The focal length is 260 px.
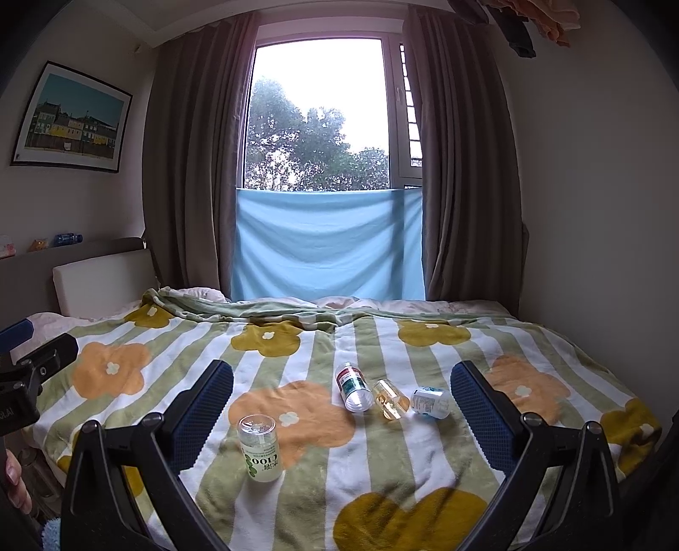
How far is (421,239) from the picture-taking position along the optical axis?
1.340 m

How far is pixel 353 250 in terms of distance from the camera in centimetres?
139.1

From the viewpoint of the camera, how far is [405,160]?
1339 mm

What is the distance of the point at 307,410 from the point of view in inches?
19.90

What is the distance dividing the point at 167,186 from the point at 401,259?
145.1 centimetres

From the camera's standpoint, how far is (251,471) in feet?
1.034

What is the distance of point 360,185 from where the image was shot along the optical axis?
1418 mm

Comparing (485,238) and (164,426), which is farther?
(485,238)

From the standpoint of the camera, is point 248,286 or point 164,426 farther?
point 248,286

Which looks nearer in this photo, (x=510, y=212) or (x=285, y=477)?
(x=285, y=477)

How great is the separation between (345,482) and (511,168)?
1.435m

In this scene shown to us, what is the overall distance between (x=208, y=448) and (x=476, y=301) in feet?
4.118

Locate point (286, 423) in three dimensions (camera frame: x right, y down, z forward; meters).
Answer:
(-0.109, 0.277, 0.463)

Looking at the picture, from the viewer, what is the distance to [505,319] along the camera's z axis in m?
0.906

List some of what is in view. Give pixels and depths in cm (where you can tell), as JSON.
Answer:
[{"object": "headboard", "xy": [28, 283]}, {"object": "bed", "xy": [531, 339], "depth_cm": 64.0}, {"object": "clear amber cup", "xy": [389, 399]}, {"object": "red-and-teal labelled bottle", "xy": [351, 388], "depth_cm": 50.8}]

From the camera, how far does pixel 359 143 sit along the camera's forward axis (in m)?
1.379

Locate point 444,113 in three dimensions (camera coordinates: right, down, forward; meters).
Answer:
(0.552, -0.920, 1.072)

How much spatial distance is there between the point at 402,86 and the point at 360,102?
30.5 centimetres
